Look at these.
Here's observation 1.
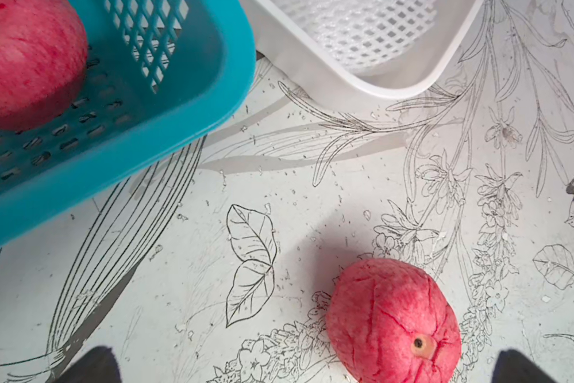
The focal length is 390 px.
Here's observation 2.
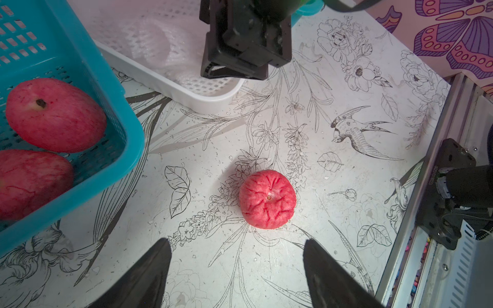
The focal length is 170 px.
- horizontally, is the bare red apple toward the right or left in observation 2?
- left
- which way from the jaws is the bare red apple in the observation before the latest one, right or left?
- right
